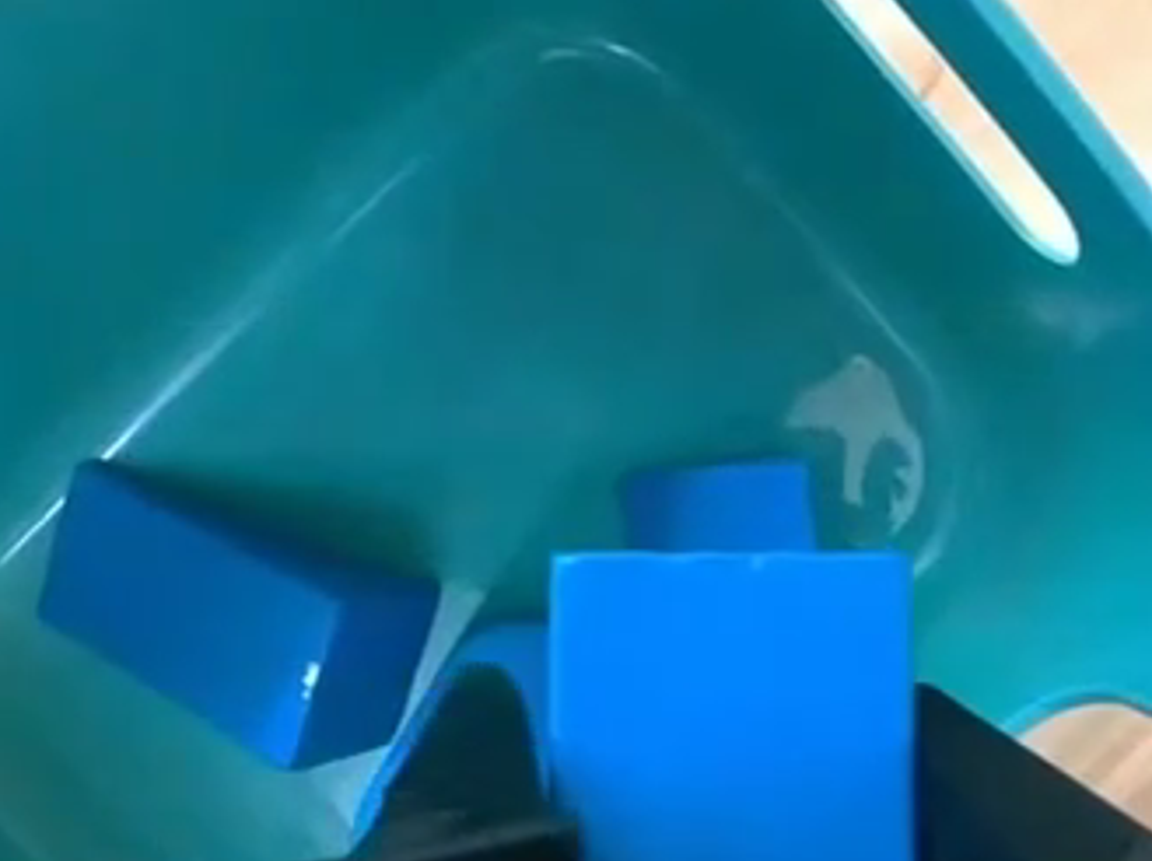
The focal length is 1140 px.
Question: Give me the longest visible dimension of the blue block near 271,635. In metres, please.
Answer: About 0.064 m

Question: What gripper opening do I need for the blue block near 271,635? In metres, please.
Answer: About 0.030 m

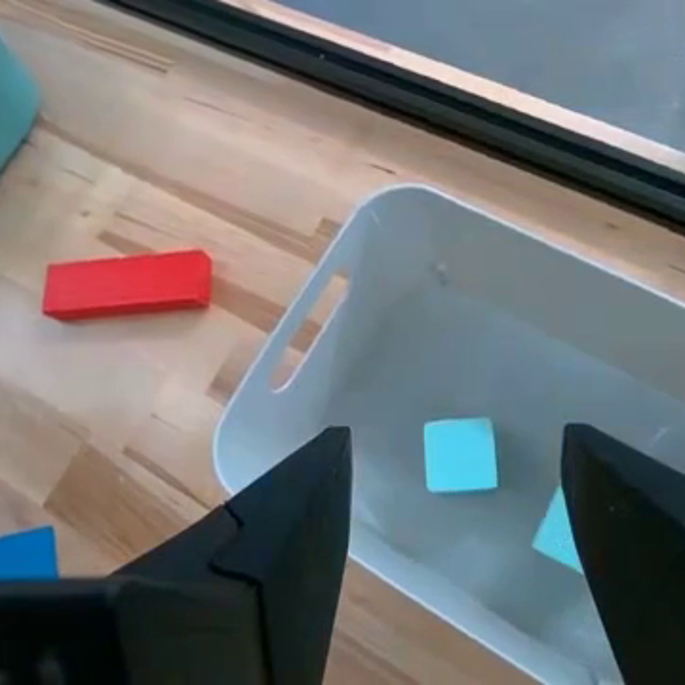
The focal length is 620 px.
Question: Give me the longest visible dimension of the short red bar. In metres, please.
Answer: About 0.094 m

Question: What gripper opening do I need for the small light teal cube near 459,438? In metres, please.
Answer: About 0.030 m

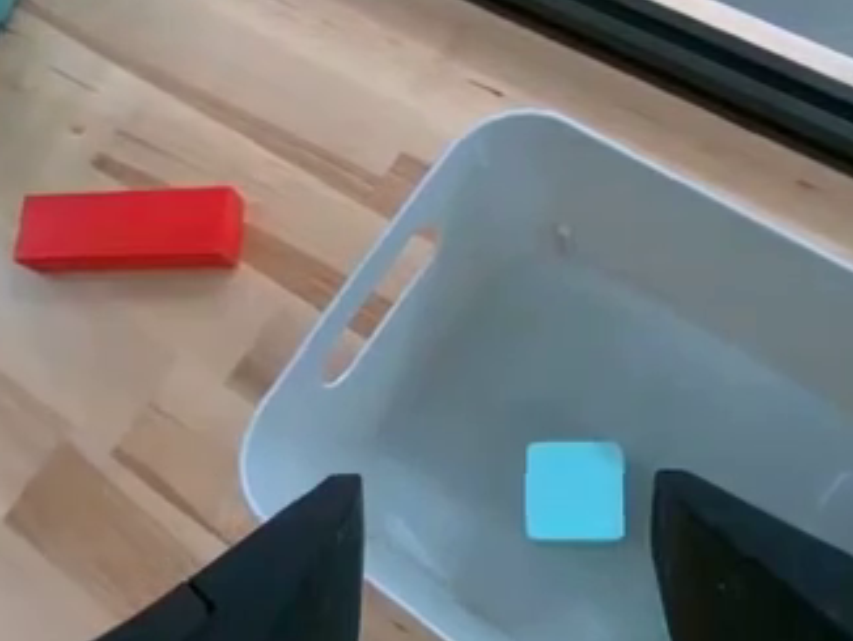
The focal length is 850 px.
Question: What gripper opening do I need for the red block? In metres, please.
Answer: About 0.031 m

